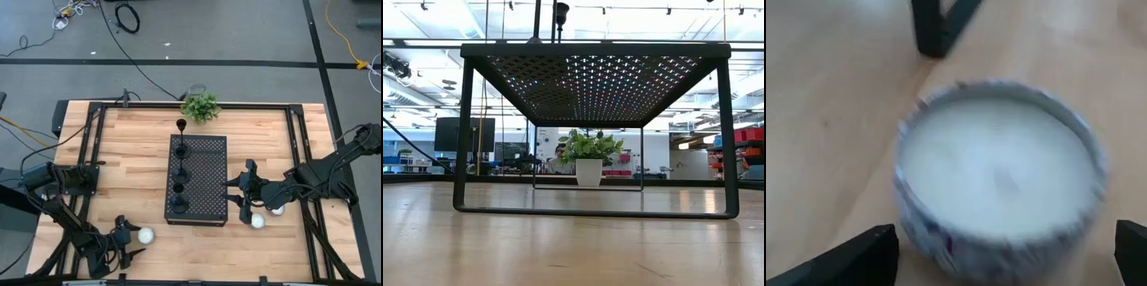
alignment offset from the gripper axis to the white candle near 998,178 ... 5 mm left; 22 mm up
